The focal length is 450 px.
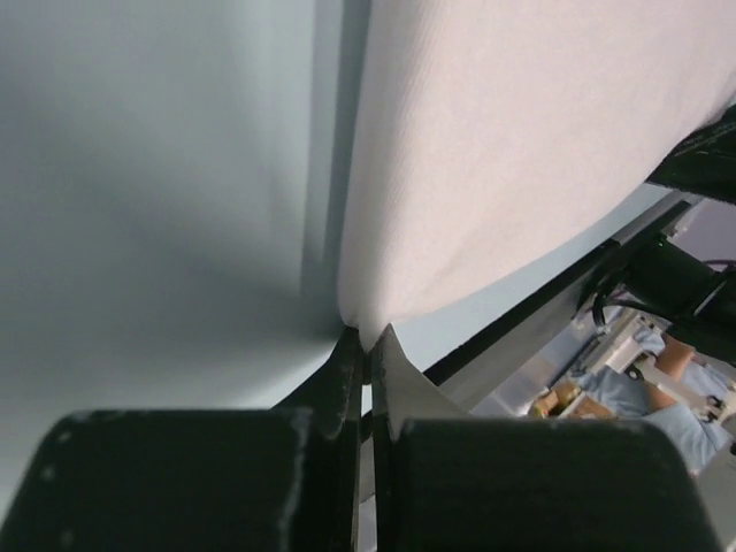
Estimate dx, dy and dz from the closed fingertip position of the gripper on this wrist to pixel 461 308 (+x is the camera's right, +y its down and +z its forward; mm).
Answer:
(47, -1, 65)

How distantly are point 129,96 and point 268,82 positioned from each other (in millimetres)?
21

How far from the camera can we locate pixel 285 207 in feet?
0.304

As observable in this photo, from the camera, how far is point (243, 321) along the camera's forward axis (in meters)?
0.108

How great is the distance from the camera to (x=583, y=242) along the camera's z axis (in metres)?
0.304

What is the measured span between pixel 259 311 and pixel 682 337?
0.457 metres

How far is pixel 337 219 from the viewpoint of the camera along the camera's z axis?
108 mm

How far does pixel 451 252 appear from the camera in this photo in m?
0.150

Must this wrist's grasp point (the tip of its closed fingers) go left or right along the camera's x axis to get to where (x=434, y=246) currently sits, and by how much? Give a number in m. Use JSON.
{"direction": "right", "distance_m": 0.022}

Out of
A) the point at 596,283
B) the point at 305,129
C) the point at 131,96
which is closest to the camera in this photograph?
the point at 131,96

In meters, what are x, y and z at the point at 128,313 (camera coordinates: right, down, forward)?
(-0.045, 0.008, 0.083)

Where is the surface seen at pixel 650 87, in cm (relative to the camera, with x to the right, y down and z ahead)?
(11.4, -7.5, 17.9)

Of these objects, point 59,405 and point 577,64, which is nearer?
point 59,405

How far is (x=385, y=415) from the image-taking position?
74 mm

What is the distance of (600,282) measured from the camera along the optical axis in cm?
39.9

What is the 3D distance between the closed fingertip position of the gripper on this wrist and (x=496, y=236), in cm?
6.2

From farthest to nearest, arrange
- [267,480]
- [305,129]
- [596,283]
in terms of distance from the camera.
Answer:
[596,283] → [305,129] → [267,480]

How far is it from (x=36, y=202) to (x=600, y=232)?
338mm

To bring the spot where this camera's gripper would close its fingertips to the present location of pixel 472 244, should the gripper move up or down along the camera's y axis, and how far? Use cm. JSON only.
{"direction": "up", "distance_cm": 2.8}

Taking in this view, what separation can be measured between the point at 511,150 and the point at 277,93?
8.5cm

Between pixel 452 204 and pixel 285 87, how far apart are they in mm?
68

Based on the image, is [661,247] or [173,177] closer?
[173,177]

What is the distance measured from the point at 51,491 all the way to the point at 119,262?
5.2 centimetres

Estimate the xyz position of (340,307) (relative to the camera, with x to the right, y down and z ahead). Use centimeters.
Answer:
(-0.8, 1.0, 13.4)

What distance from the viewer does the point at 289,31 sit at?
6.9 centimetres

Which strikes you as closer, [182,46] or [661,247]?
[182,46]

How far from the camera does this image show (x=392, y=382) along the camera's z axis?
0.302 ft
